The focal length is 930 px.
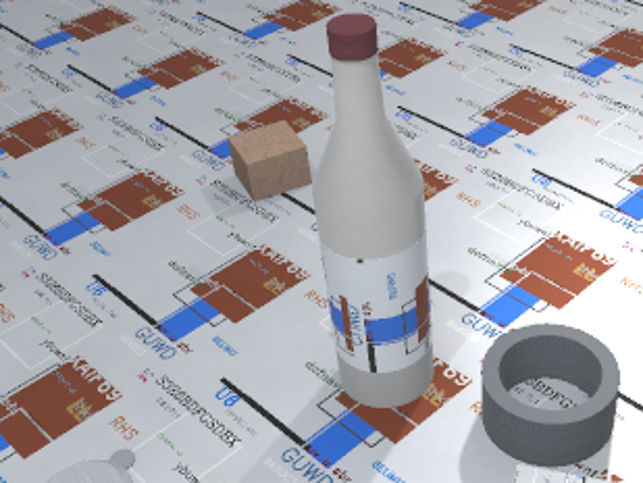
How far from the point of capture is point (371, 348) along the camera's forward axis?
0.68m

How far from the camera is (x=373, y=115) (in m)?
0.59

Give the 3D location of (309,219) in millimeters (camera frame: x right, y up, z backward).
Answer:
(-11, 21, -925)

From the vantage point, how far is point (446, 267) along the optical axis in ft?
2.77

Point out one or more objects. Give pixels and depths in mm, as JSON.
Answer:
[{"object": "box", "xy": [269, 161], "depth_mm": 939}]

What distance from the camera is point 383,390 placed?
70.7 cm

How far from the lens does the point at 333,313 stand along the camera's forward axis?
68.6 centimetres

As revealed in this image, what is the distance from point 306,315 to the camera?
815 mm

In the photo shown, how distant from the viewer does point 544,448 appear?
64.3cm

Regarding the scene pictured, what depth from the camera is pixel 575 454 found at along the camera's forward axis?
2.122 feet

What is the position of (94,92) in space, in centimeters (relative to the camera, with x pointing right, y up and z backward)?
(-27.1, 17.9, -117.7)
